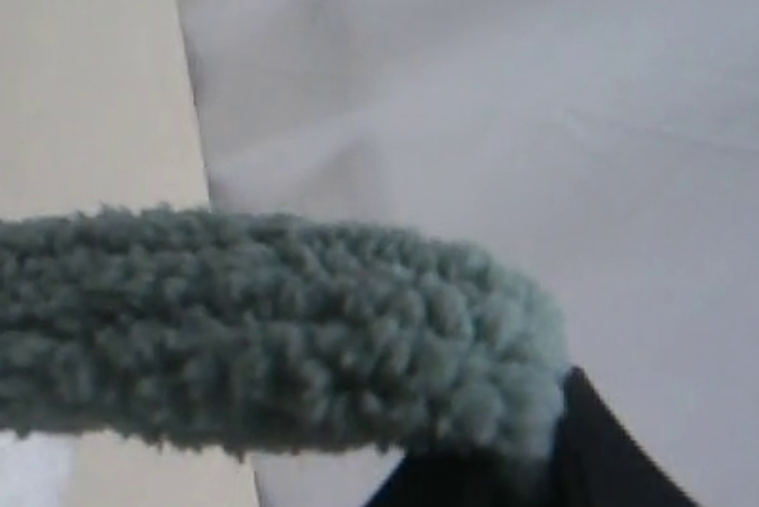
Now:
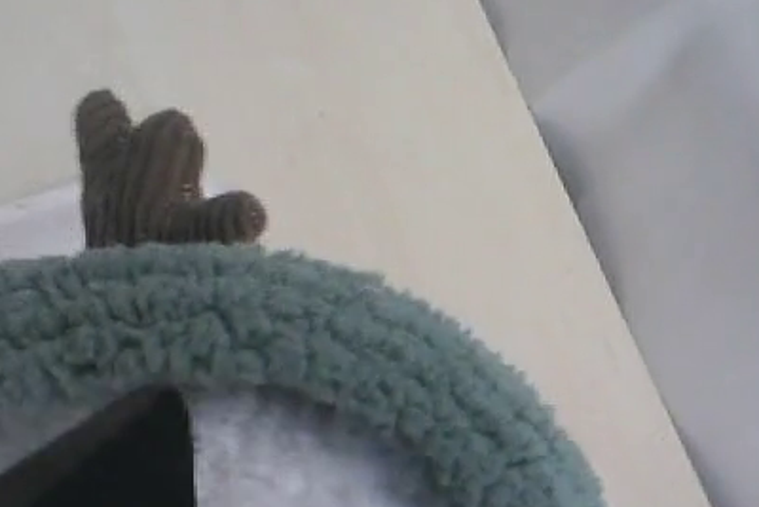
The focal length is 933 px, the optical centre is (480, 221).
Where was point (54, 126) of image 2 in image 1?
out of view
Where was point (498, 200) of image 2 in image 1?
hidden
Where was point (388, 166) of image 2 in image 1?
[47, 185]
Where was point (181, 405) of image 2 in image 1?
on the gripper
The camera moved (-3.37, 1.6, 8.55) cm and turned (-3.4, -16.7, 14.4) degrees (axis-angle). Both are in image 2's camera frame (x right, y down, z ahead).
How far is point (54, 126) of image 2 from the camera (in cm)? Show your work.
In image 1: out of view, so can't triangulate
Depth: about 34.8 cm
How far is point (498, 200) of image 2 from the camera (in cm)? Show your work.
In image 1: hidden, so can't triangulate
Depth: about 49.7 cm
